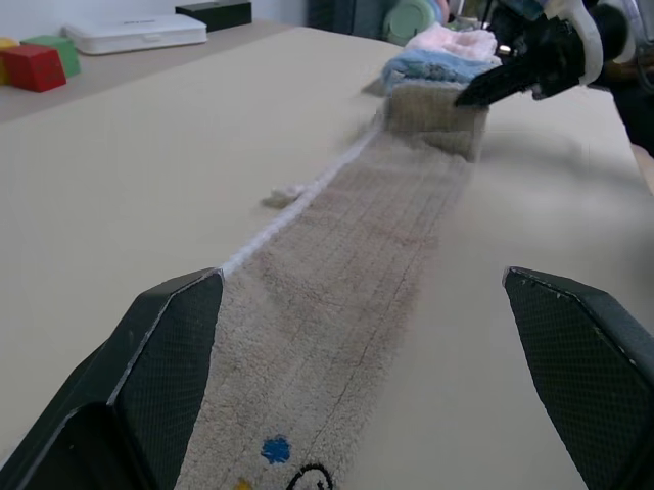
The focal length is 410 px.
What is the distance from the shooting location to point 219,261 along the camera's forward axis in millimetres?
236

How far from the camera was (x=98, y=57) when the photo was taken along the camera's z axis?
1.840 ft

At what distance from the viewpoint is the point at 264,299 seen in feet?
0.698

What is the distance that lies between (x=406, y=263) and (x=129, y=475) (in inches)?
8.12

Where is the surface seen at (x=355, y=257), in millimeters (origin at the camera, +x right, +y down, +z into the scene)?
(18, 6, 248)

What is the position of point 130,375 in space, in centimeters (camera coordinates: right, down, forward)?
(-2.9, 1.9, 5.9)

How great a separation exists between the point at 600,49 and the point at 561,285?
1.145 ft

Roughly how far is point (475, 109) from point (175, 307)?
38.2 centimetres

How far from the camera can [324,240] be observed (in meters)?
0.259

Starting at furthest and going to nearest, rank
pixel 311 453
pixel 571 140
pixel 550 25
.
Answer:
pixel 571 140
pixel 550 25
pixel 311 453

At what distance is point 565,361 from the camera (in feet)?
0.247

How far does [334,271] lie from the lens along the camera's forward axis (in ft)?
0.777

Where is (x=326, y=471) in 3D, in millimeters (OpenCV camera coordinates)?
(0, 85, 150)

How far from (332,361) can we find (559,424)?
0.397 feet

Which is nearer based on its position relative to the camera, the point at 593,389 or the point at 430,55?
the point at 593,389

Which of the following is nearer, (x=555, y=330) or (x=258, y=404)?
(x=555, y=330)

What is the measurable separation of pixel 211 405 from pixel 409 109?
347 millimetres

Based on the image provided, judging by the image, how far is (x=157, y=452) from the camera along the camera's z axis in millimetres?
64

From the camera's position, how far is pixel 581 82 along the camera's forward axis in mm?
342

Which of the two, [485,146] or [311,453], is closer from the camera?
[311,453]

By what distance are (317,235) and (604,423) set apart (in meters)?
0.208

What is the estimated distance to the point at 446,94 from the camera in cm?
38.9

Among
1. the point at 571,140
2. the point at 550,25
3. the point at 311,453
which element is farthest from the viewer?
the point at 571,140
